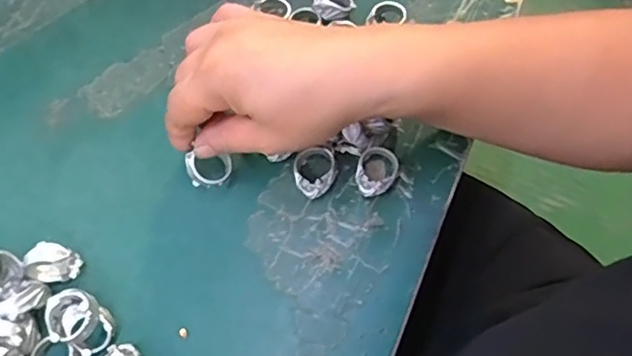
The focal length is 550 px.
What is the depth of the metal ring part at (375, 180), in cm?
32.8
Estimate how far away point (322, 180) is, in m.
0.322
